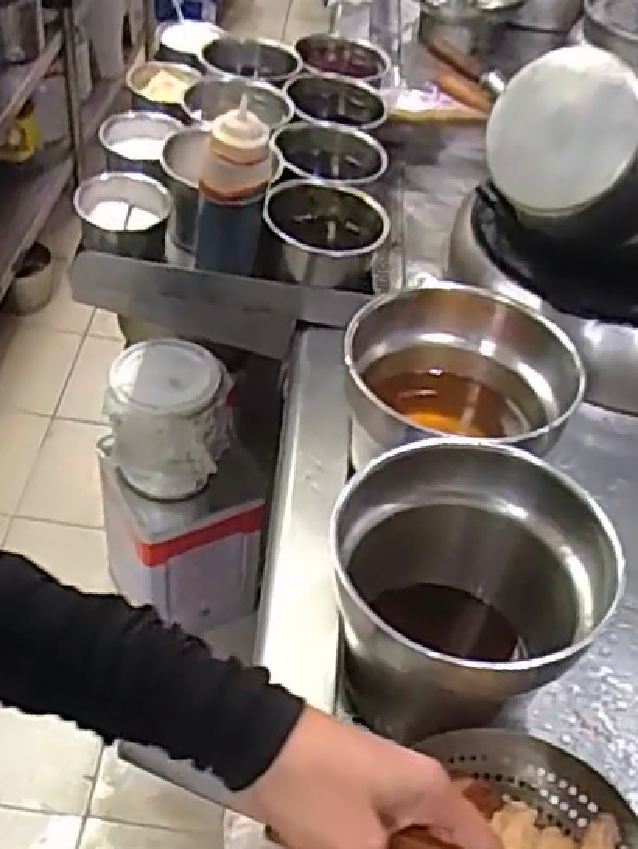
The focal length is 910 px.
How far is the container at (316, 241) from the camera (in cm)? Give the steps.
Edge pixels: (264, 230), (391, 230)
Real span ≈ 16.1 cm
Span in the image = 391 − 264 = 127 px
Depth = focal length × real span / span in the image = 910 × 16.1 / 127 = 115.4 cm
